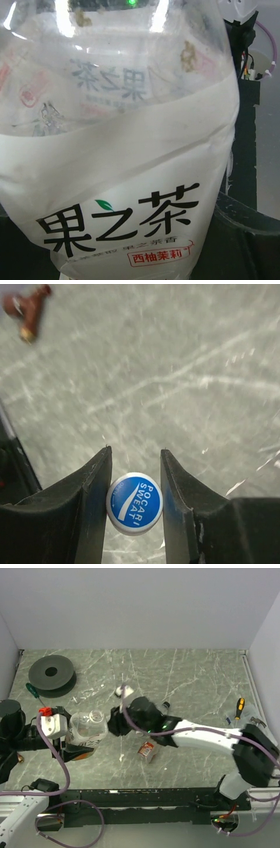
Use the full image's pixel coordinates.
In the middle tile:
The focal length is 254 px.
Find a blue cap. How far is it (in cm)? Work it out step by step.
Position in the image: (134, 503)
Endpoints: (134, 472), (134, 535)
Size in the image = 535 - 472 = 63 px
True size ≈ 2.9 cm
Distance = focal length · true size / size in the image = 254 · 2.9 / 63 = 11.7 cm
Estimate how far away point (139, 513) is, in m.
0.121
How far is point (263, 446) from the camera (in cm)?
26.1
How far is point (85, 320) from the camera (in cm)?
39.9
